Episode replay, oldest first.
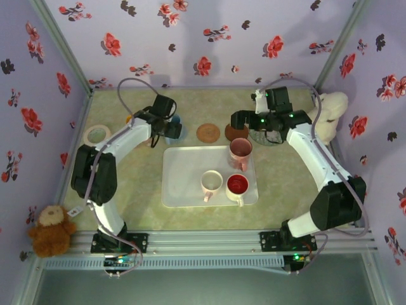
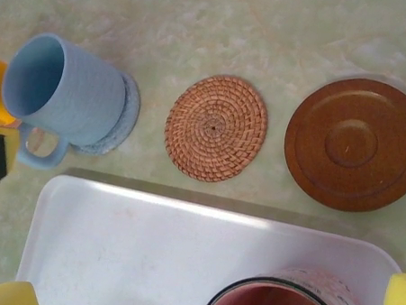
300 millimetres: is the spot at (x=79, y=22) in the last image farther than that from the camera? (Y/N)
Y

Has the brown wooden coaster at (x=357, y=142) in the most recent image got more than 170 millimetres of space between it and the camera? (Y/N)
Y

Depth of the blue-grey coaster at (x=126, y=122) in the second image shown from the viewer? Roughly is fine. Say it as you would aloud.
three hundred ninety-two millimetres

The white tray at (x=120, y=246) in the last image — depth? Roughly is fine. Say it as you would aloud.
three hundred sixty-two millimetres

